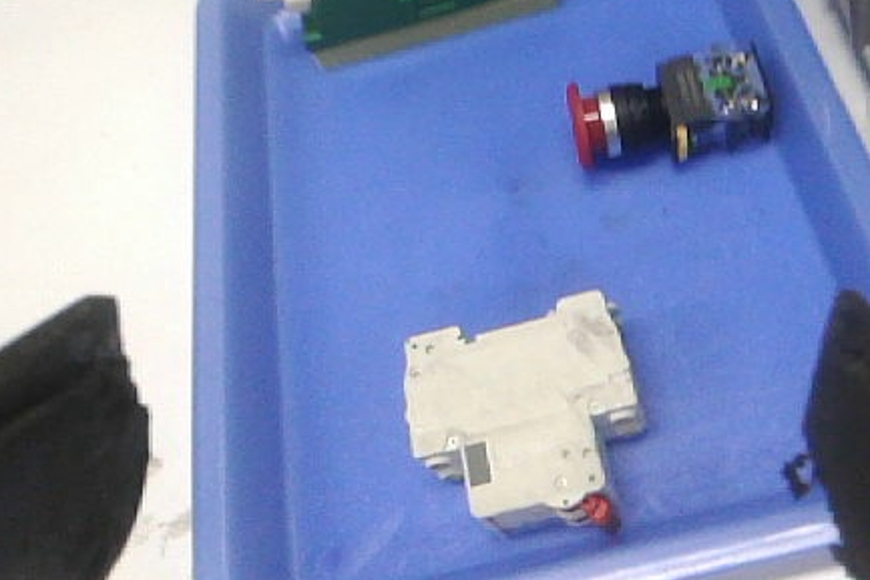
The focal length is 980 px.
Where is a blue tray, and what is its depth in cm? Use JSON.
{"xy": [386, 199], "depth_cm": 42.1}
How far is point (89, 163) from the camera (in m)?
0.477
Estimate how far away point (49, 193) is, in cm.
47.4
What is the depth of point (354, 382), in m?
0.380
